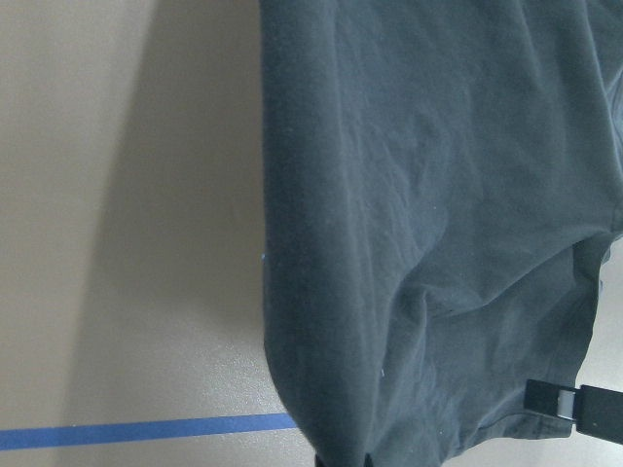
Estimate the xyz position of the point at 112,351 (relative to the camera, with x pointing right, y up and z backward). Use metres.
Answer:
(-0.097, -0.057, -0.221)

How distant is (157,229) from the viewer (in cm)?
21.7

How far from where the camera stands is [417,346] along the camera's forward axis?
0.894ft

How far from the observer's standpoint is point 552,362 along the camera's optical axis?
0.369 metres

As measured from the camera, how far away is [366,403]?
0.156 meters

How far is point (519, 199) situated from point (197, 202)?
224 mm

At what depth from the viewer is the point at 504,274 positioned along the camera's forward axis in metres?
0.318

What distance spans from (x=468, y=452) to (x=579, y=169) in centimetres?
23.2

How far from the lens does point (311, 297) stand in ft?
0.513

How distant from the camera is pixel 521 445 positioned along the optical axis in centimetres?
37.9

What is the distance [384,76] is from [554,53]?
147mm

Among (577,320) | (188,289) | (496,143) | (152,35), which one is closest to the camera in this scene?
(152,35)

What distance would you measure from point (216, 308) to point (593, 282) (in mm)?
315

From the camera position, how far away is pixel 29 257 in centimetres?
19.9

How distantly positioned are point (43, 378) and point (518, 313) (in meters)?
0.311

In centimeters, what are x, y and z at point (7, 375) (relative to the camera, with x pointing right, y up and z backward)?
(-13.7, -6.3, -20.3)

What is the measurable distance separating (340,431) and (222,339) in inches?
4.47

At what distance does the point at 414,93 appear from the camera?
25.9 cm

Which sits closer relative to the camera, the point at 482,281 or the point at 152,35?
the point at 152,35

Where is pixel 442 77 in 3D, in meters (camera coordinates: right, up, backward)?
(0.078, 0.095, -0.270)

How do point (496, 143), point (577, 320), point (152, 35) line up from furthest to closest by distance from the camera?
1. point (577, 320)
2. point (496, 143)
3. point (152, 35)

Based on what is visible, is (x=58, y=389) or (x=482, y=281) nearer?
(x=58, y=389)

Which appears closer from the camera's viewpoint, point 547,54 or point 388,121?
point 388,121
